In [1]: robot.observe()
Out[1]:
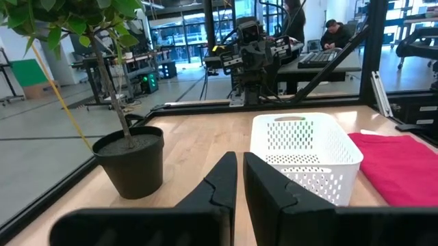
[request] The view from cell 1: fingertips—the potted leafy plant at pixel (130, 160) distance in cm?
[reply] Roughly 28.2 cm.
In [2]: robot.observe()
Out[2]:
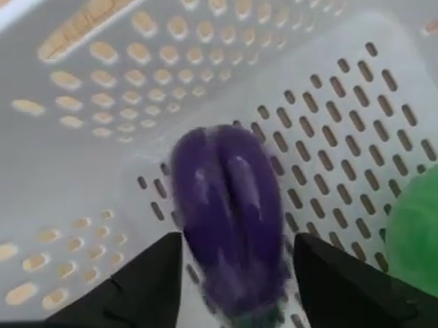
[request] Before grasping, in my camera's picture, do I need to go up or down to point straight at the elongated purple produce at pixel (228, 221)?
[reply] Looks like up.
